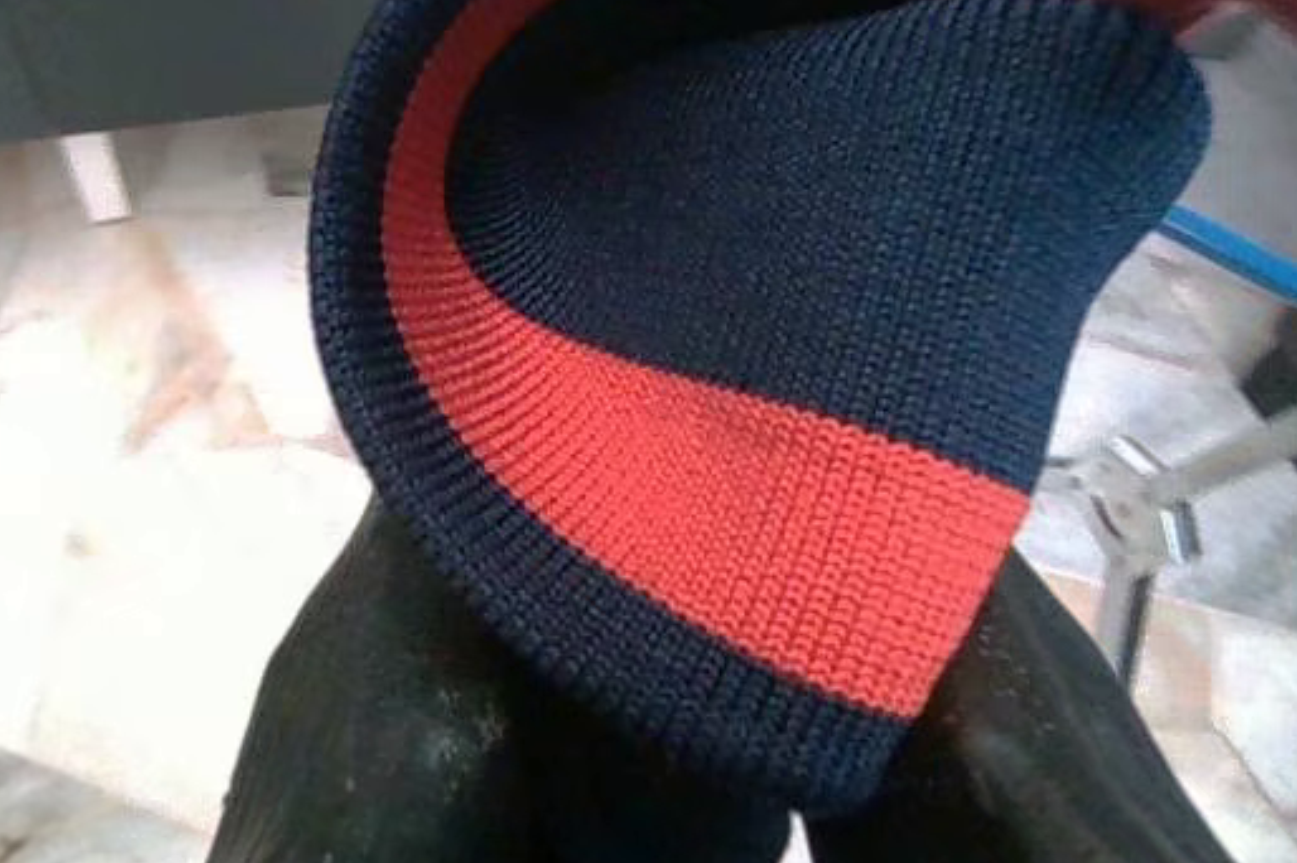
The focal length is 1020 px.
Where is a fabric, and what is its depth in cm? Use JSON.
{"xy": [730, 195], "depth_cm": 6.6}
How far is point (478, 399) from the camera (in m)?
0.06
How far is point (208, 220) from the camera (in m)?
0.93
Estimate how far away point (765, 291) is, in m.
0.06
